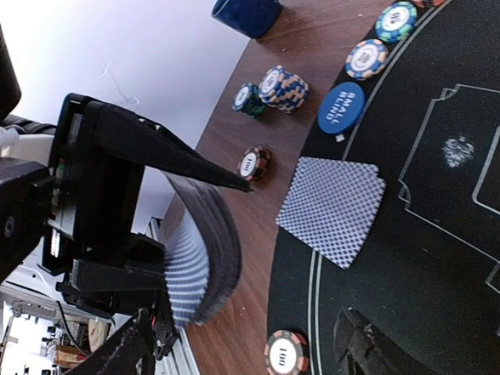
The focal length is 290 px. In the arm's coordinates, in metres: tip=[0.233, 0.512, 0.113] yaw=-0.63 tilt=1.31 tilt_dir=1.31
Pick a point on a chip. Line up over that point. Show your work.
Chip: pixel (286, 348)
Where the gripper would land: (246, 328)
Offset right in the picture ~ -0.071 m, after correcting for the viewing angle (in raw pixels, the point is right of the landing spot)
Offset up in the picture ~ 0.003 m
Picture right, in the arm's axes = (cos(yaw), sin(yaw)) = (cos(-0.63), sin(-0.63)) = (0.808, -0.589)
Picture up, in the arm's axes = (-sin(yaw), cos(yaw)) = (0.589, 0.808)
Move = offset right * picture right + offset up * picture up = -0.071 * (0.808, -0.589) + 0.003 * (0.589, 0.808) = (-0.056, 0.044) m
Goal = tip + move = (0.233, 0.512) + (-0.056, 0.044) = (0.177, 0.556) m
Length of the move = sqrt((-0.056)**2 + 0.044**2) = 0.071 m
Lined up already (within 0.02 m)? 0.071 >= 0.02, so no
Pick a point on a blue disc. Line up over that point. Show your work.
Blue disc: pixel (342, 107)
Where the gripper would land: (246, 328)
Offset right in the picture ~ 0.024 m
Offset up in the picture ~ 0.165 m
Picture right, in the arm's axes = (cos(yaw), sin(yaw)) = (cos(-0.63), sin(-0.63)) = (0.808, -0.589)
Picture up, in the arm's axes = (-sin(yaw), cos(yaw)) = (0.589, 0.808)
Move = offset right * picture right + offset up * picture up = 0.024 * (0.808, -0.589) + 0.165 * (0.589, 0.808) = (0.117, 0.119) m
Goal = tip + move = (0.233, 0.512) + (0.117, 0.119) = (0.350, 0.631) m
Length of the move = sqrt(0.117**2 + 0.119**2) = 0.167 m
Lined up already (within 0.02 m)? 0.167 >= 0.02, so no
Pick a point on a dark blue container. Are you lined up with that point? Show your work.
Dark blue container: pixel (246, 8)
Where the gripper would land: (246, 328)
Offset right in the picture ~ -0.017 m
Offset up in the picture ~ 0.433 m
Picture right, in the arm's axes = (cos(yaw), sin(yaw)) = (cos(-0.63), sin(-0.63)) = (0.808, -0.589)
Picture up, in the arm's axes = (-sin(yaw), cos(yaw)) = (0.589, 0.808)
Move = offset right * picture right + offset up * picture up = -0.017 * (0.808, -0.589) + 0.433 * (0.589, 0.808) = (0.241, 0.360) m
Goal = tip + move = (0.233, 0.512) + (0.241, 0.360) = (0.474, 0.872) m
Length of the move = sqrt(0.241**2 + 0.360**2) = 0.433 m
Lined up (within 0.02 m)? 0.433 >= 0.02, so no
